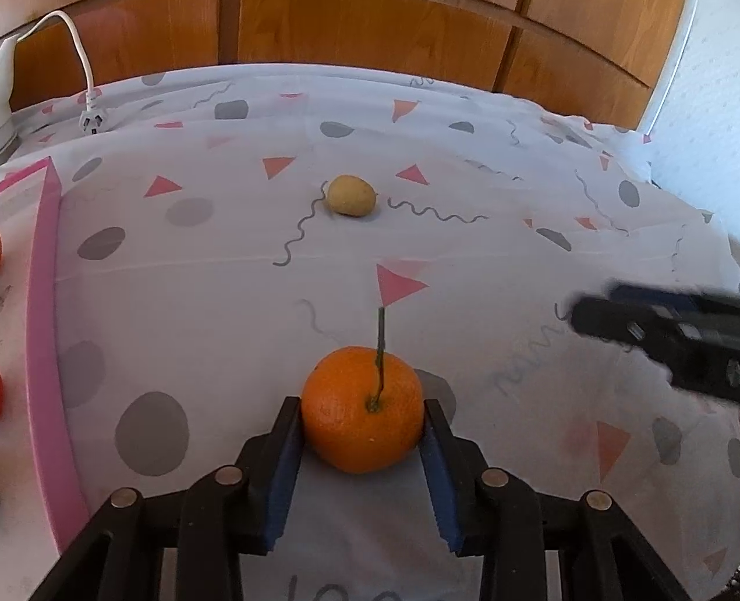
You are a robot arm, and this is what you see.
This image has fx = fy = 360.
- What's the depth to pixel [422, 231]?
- 21 cm
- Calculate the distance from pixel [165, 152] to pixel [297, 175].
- 11 cm
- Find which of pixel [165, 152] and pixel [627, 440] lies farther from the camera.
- pixel [165, 152]
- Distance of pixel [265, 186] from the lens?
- 22 cm
